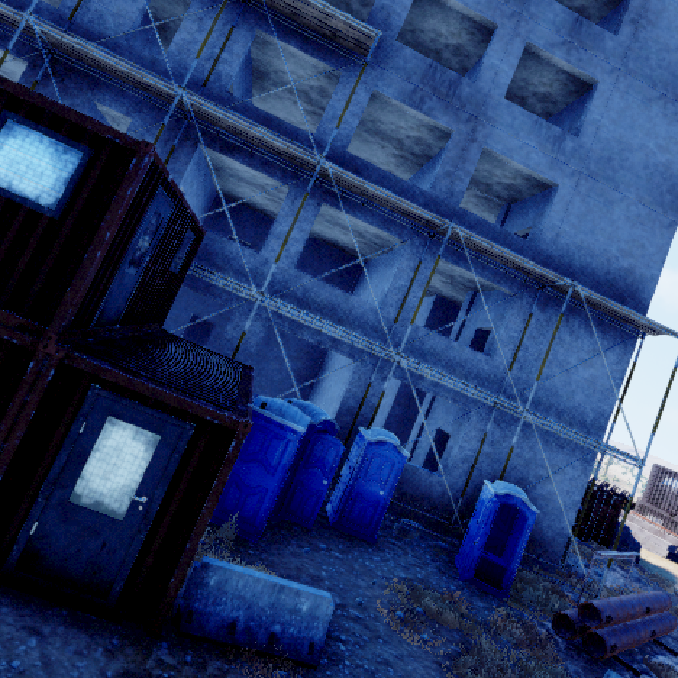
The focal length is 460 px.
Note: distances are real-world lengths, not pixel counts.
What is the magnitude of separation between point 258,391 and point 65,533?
16.2m

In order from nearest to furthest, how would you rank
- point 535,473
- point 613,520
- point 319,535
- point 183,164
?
point 319,535, point 183,164, point 535,473, point 613,520

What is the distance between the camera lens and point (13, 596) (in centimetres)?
536

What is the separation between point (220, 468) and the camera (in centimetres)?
574

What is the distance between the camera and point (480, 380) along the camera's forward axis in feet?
48.9

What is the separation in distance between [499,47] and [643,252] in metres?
8.48

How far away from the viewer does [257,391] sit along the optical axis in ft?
71.1

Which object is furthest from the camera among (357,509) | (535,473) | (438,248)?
(535,473)

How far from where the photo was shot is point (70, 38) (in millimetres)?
10661

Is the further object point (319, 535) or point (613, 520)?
point (613, 520)

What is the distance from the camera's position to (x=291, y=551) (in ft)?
30.6

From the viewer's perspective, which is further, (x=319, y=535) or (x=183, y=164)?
(x=183, y=164)

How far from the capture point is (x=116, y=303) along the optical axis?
22.6ft

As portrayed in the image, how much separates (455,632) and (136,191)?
9.23 meters

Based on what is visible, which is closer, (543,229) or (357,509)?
(357,509)

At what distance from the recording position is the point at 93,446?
18.1ft

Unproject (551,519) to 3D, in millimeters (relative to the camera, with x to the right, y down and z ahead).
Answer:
(6744, 5607, 15593)

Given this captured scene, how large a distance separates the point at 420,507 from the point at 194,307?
1274 cm

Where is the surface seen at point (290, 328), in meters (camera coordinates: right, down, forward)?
(-1.45, -0.41, 13.78)

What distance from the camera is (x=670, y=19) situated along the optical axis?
50.6 ft

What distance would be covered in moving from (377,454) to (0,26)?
15389 mm

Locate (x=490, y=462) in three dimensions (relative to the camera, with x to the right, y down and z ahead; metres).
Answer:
(4.73, 3.76, 15.12)

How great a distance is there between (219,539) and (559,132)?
15.5 meters
